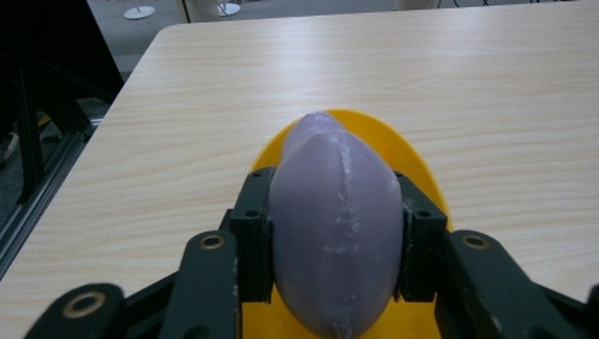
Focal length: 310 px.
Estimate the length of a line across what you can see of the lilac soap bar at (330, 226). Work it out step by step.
Physical span ≈ 3.2 cm
Opposite edges: (273, 226), (401, 226)
Span in pixels = 401 - 273 = 128 px
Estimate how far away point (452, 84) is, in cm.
26.9
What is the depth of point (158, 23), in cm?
236.2
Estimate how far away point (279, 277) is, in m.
0.079
